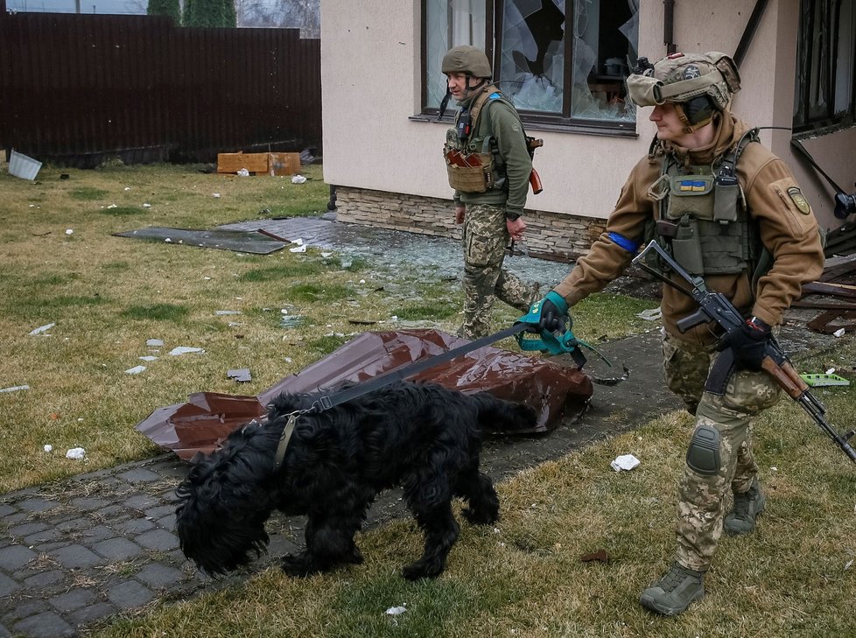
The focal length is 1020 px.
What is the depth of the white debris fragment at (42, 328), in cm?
807.8
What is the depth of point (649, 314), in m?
8.48
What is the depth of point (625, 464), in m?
5.41
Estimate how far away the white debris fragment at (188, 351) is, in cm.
749.2
